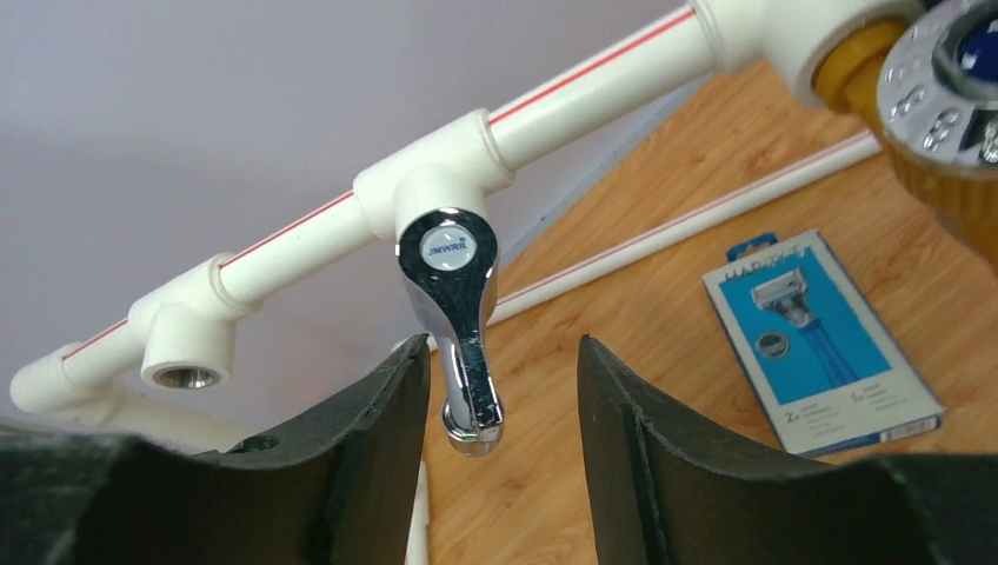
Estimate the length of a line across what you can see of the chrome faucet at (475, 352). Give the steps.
Actual size ≈ 7.6 cm
Endpoints: (436, 210), (500, 438)
Apparent size = √((500 - 436)² + (438 - 210)²) = 237 px
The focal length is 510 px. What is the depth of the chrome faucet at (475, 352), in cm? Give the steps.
Distance from the camera = focal length × actual size / apparent size = 510 × 7.6 / 237 = 16.4 cm
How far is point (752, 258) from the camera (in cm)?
50.1
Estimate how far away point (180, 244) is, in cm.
50.2
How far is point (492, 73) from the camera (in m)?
0.563
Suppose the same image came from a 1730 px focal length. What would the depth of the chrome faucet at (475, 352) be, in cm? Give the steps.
Distance from the camera = focal length × actual size / apparent size = 1730 × 7.6 / 237 = 55.5 cm
